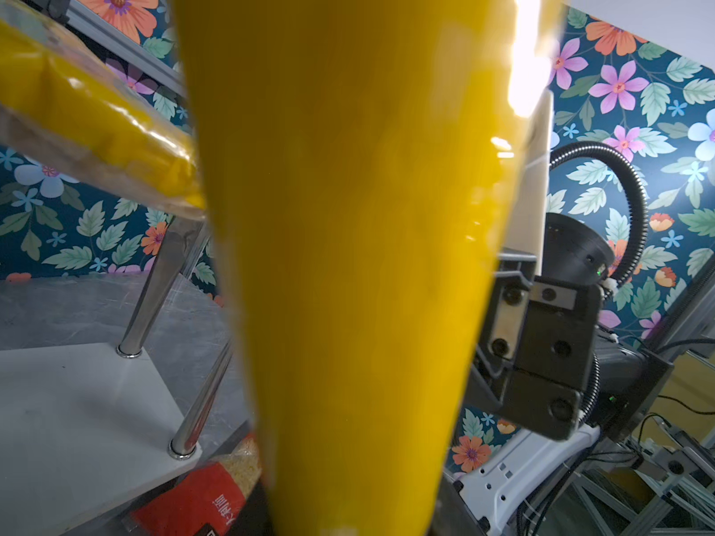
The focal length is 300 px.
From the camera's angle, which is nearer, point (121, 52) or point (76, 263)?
point (121, 52)

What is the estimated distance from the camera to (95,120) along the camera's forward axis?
0.083m

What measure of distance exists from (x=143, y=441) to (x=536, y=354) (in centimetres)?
39.1

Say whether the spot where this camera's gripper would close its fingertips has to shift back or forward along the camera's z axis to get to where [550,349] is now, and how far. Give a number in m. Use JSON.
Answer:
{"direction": "forward", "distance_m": 0.040}

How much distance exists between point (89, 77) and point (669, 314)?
0.869 m

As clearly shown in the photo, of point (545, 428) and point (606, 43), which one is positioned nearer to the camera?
point (545, 428)

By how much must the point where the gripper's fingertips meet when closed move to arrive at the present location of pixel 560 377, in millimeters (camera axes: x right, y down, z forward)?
(89, -8, 36)

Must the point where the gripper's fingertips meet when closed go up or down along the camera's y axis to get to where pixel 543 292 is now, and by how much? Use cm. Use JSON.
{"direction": "up", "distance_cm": 4.1}

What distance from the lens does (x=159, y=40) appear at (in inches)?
19.81

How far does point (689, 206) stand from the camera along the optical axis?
1.919 ft

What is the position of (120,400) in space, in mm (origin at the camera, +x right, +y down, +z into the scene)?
(-277, 145, 344)

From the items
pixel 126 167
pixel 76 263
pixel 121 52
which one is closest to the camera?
pixel 126 167

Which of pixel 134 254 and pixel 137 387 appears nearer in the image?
pixel 137 387

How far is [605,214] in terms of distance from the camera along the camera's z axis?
0.615 m

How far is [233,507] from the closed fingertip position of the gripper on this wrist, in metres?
0.326

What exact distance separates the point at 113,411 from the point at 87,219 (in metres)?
0.406

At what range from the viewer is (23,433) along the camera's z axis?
0.874 ft

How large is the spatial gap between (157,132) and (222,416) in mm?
498

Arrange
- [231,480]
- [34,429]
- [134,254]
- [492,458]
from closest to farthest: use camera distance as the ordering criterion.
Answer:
[34,429] < [231,480] < [492,458] < [134,254]

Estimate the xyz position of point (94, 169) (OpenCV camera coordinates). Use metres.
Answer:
(-0.079, -0.028, 0.089)

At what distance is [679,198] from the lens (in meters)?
0.588

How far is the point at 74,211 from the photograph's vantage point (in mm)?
531

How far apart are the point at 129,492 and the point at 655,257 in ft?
2.936

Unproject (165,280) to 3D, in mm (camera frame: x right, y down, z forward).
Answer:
(-251, 16, 387)

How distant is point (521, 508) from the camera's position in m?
0.081

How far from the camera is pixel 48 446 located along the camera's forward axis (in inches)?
10.55

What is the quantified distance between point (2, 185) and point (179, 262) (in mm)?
312
